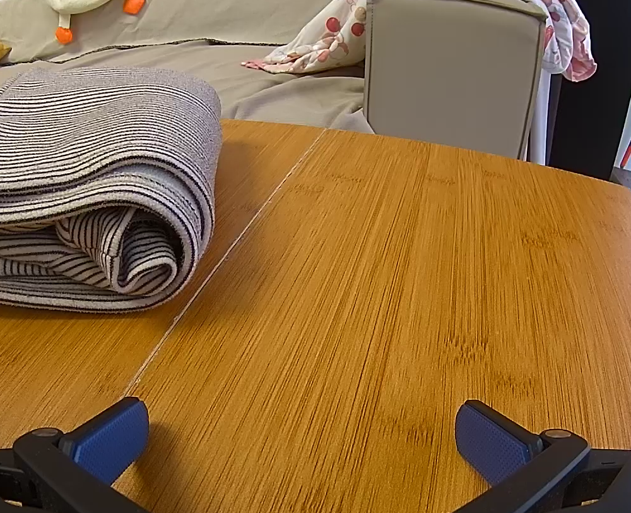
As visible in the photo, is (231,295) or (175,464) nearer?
(175,464)

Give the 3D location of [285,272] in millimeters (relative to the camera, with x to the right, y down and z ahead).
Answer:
(-14, 8, 225)

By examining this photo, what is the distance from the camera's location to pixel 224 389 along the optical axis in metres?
0.165

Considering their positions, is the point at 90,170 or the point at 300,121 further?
the point at 300,121

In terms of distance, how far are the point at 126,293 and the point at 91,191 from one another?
4.9cm

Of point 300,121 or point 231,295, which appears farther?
point 300,121

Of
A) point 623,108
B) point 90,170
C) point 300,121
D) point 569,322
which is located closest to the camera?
point 90,170

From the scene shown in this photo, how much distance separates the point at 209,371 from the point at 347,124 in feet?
1.733

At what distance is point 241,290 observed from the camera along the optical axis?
213 millimetres

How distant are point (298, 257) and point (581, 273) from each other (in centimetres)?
15.8

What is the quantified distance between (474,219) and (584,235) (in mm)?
77

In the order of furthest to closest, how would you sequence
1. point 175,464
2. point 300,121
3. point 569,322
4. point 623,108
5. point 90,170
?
point 623,108 → point 300,121 → point 569,322 → point 90,170 → point 175,464

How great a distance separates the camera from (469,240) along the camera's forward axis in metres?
0.255

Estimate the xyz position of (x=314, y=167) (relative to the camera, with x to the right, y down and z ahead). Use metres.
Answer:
(0.000, -0.062, 0.326)

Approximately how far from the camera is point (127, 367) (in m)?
0.172

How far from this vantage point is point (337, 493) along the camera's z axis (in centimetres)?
13.2

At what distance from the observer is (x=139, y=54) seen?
110.1cm

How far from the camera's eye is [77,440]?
0.280ft

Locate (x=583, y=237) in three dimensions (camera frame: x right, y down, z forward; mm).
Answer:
(170, -15, 265)

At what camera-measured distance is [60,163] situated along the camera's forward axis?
0.181 meters

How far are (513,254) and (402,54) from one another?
443 mm

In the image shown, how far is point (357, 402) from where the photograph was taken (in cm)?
16.3

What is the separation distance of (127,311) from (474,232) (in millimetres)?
190
